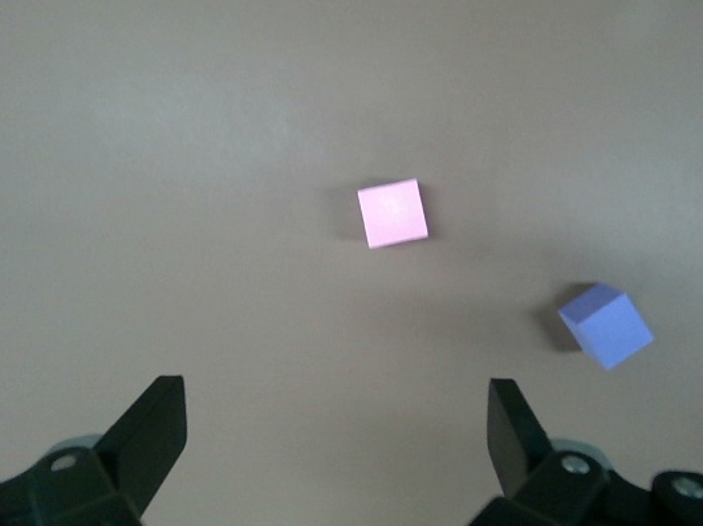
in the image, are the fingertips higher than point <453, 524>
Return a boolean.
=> True.
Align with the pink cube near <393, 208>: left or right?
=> Right.
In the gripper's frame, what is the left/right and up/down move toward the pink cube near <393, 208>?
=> 35 millimetres to the right, then 35 millimetres up.
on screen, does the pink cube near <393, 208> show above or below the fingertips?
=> Above.
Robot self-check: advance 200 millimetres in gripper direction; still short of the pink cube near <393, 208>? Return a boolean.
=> True
